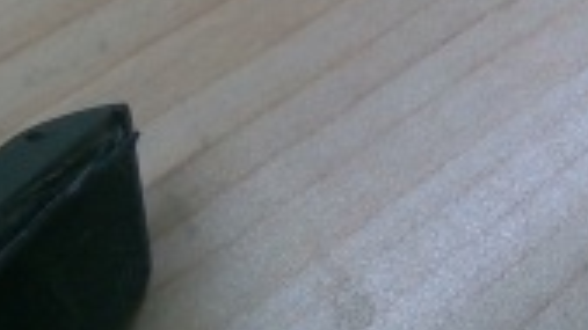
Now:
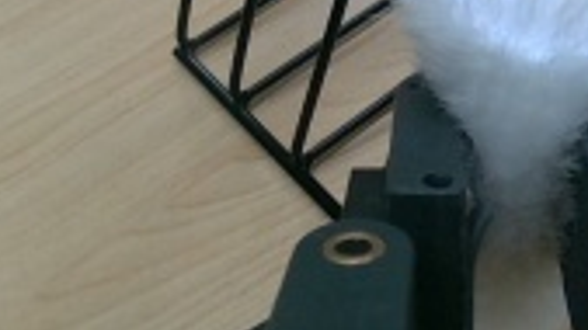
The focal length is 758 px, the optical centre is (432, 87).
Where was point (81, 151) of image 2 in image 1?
out of view
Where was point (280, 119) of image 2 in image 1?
out of view
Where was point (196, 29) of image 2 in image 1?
out of view
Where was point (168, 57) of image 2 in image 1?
out of view
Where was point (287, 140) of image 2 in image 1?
out of view
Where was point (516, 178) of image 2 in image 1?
out of view
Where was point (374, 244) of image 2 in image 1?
on the gripper
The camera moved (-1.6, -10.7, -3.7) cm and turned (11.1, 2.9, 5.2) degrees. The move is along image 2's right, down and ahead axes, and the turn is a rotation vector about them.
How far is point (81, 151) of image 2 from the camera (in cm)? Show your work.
Same point in image 1: out of view, so can't triangulate
Depth ~ 22.7 cm
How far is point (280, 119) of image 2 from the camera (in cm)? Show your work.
Same point in image 1: out of view, so can't triangulate
Depth ~ 23.2 cm
